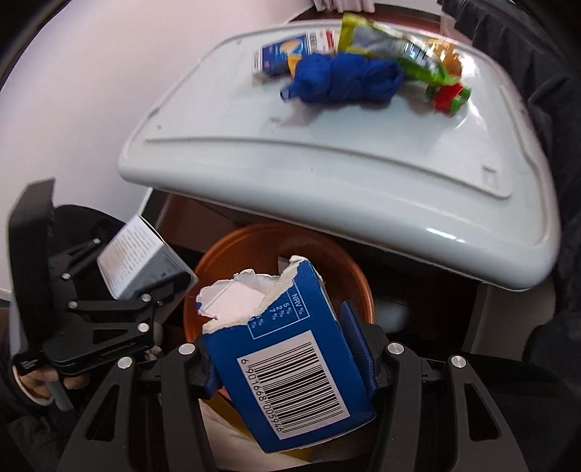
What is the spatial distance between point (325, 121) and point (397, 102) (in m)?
0.087

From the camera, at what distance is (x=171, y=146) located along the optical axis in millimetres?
251

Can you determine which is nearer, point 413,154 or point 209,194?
point 413,154

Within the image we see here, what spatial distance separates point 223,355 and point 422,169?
0.192 meters

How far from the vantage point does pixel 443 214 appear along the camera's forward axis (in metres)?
0.139

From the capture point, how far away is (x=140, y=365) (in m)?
0.068

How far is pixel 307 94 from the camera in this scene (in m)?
0.158

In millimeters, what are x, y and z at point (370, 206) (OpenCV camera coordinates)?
(57, -33, 154)

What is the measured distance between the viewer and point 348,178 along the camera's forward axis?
0.171 m

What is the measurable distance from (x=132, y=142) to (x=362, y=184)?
40.9 centimetres

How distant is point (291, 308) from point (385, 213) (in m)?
0.108

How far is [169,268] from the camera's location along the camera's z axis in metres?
0.154

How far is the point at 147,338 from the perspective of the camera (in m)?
0.113

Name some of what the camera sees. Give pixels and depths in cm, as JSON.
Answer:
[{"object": "silver box", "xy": [134, 265], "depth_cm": 13.6}, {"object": "barcode", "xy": [290, 377], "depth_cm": 7.3}]

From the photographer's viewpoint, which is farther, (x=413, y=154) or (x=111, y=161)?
(x=111, y=161)

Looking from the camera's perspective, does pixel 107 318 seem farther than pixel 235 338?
Yes

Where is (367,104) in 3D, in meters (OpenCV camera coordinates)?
(0.079, -0.156, 0.189)

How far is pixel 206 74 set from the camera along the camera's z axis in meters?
0.306
